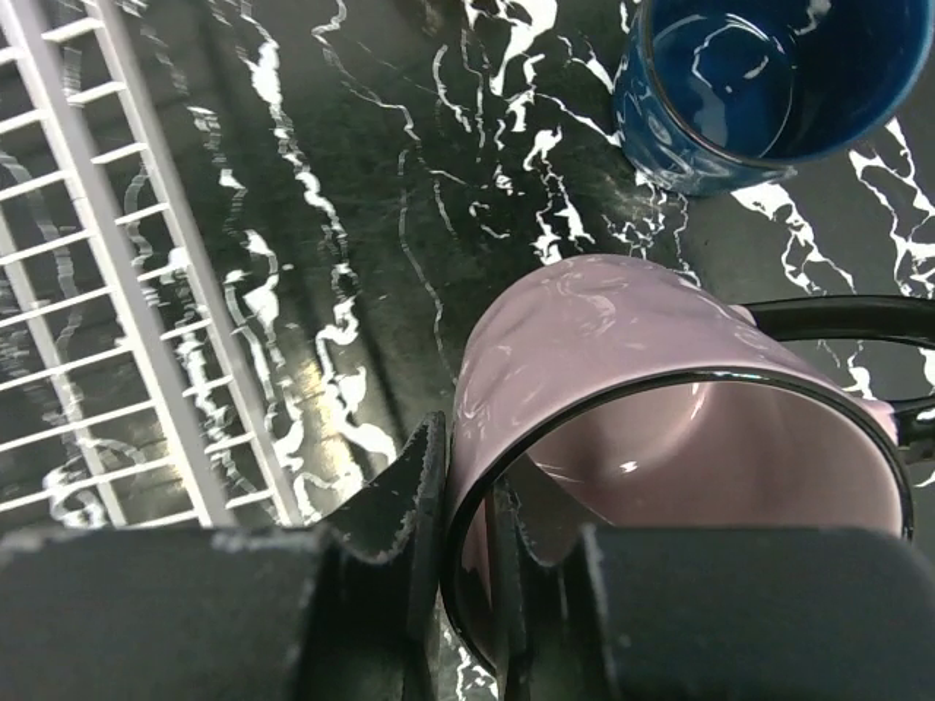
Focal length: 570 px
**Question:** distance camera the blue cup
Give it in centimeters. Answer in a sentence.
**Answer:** The estimated depth of the blue cup from the camera is 25.3 cm.

